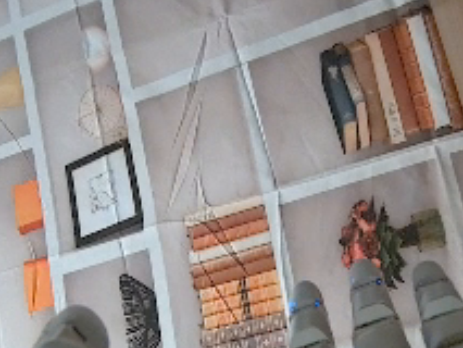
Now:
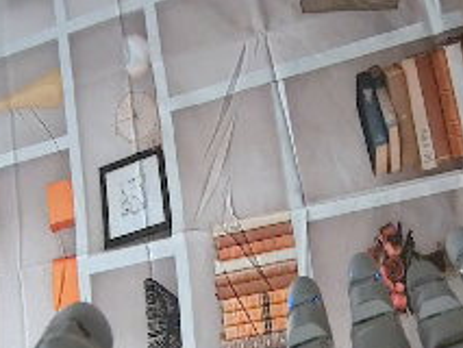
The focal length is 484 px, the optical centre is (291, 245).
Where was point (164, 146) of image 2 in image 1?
[130, 139]
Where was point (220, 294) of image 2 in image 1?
[197, 284]
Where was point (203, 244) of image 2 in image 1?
[176, 235]
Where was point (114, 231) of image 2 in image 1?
[84, 229]
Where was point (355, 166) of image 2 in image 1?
[324, 145]
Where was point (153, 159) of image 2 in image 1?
[120, 153]
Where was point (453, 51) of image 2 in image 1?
[415, 22]
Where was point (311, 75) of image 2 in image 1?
[276, 56]
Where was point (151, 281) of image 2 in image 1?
[126, 277]
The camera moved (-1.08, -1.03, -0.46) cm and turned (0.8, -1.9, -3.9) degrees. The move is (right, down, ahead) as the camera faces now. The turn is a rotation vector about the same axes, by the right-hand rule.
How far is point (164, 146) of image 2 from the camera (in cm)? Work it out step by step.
Same point in image 1: (130, 139)
Lens distortion: small, but non-square pixels can throw off triangulation
Depth ≈ 63.0 cm
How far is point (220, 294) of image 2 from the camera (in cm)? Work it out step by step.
Same point in image 1: (197, 284)
Lens distortion: small
Corrected for the turn = (197, 284) rotated by (-0.8, 1.9, 3.9) degrees = (211, 285)
Disparity in x = 211 − 220 = -9 px, too small to triangulate
Depth ≈ 58.5 cm
